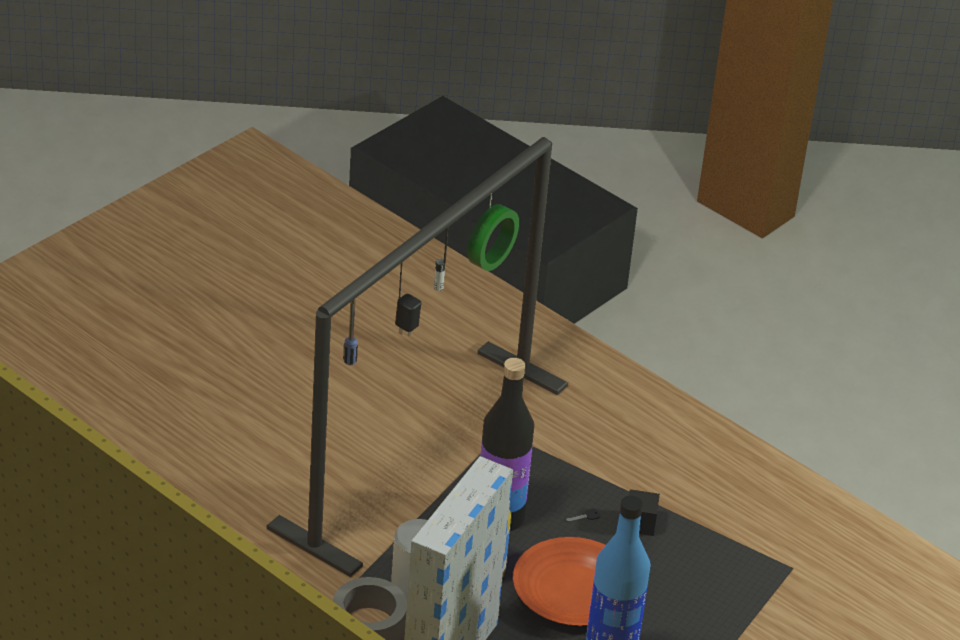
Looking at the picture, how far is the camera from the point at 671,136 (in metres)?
6.537

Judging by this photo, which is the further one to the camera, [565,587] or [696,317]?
[696,317]

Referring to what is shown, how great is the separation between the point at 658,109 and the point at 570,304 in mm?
820

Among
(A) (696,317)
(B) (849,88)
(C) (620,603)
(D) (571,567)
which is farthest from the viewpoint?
(B) (849,88)

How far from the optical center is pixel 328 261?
4.542 m

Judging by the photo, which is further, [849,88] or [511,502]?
[849,88]

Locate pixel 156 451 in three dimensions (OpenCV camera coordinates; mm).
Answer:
(-500, 203, 4145)

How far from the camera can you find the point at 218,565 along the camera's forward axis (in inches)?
137.37

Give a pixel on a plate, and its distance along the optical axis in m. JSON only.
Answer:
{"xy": [558, 578], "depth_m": 3.980}

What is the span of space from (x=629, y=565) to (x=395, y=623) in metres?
0.358

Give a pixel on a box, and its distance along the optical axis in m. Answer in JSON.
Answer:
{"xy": [461, 559], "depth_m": 3.641}

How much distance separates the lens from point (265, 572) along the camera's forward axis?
134.50 inches

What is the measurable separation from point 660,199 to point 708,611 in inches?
97.88

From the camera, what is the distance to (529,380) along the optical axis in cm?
433.2

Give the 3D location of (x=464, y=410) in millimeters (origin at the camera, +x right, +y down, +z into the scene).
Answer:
(-25, 144, 4268)

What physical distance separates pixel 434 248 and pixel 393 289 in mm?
136

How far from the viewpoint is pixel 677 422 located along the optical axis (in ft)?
14.044

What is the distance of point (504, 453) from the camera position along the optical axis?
3953 mm

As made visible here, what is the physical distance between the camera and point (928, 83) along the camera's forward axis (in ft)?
21.164
